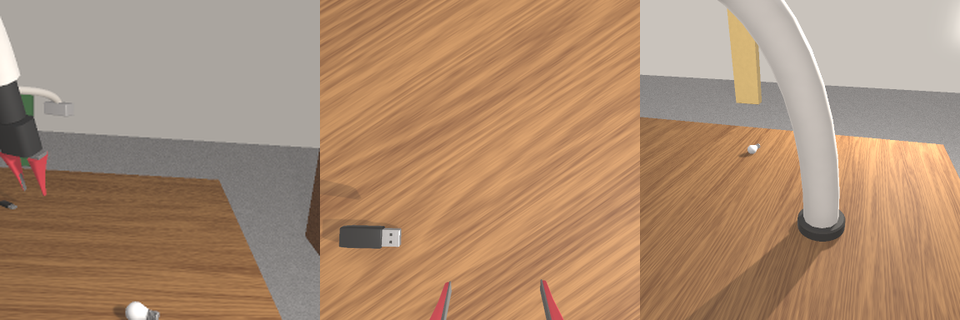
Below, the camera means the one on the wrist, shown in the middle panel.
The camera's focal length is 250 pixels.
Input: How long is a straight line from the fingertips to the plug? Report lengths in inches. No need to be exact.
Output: 4 inches
